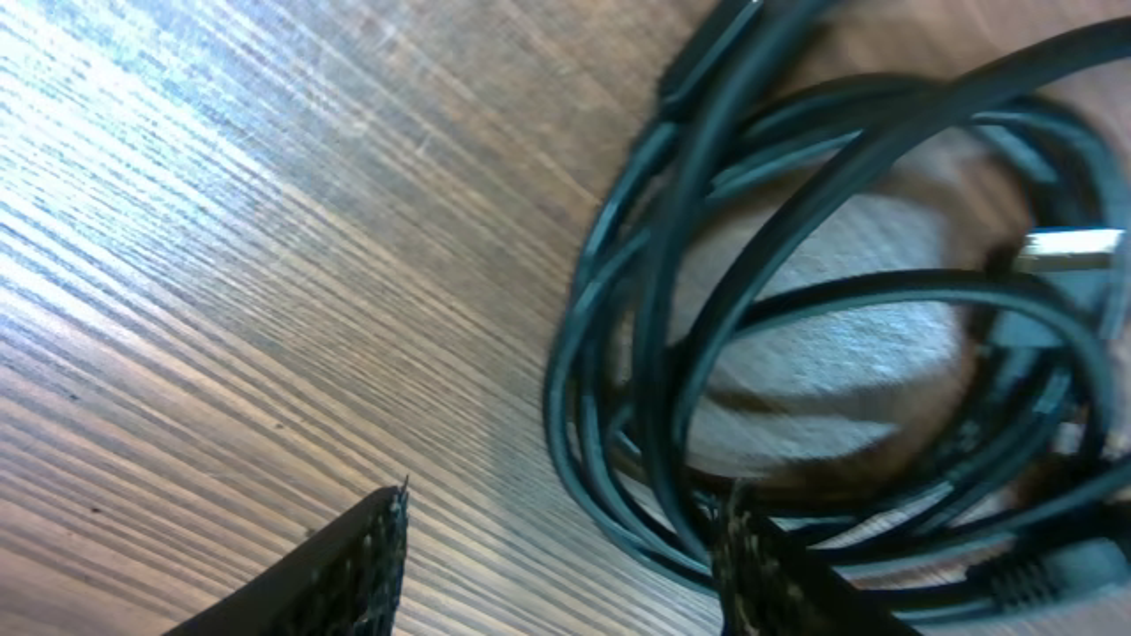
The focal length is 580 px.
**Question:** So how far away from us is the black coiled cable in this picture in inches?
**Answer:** 4.7

